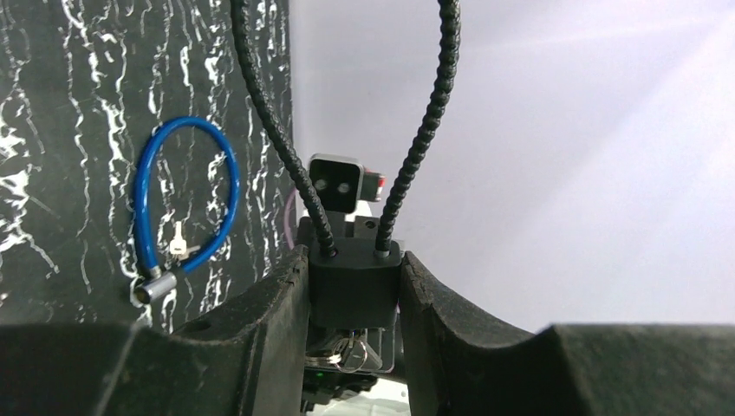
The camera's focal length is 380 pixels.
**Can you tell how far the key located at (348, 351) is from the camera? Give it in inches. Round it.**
7 in.

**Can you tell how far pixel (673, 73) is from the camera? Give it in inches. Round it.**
24 in.

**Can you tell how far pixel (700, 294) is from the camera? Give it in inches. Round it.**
24 in.

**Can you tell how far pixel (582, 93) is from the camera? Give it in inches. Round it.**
25 in.

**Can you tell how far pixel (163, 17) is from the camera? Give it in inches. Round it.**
18 in.

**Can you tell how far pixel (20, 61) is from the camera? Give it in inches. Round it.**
13 in.

